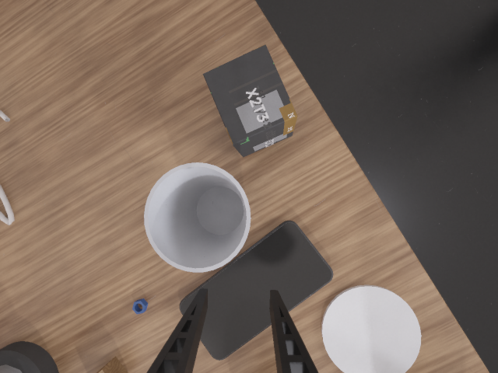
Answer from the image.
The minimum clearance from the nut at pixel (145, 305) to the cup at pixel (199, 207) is 97 mm.
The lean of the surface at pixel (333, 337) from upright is 90°.
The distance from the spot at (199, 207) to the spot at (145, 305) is 118 mm.
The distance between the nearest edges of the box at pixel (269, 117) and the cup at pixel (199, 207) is 23 mm.
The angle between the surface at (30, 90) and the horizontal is 0°.
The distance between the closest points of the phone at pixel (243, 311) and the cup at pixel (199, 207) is 20 mm.
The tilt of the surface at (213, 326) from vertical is 90°.
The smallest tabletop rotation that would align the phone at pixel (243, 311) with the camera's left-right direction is 38°.
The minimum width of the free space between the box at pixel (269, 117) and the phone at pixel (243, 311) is 78 mm.
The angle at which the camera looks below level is 84°.
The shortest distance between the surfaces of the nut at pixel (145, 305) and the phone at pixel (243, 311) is 37 mm.
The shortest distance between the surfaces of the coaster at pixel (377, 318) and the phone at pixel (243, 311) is 17 mm.
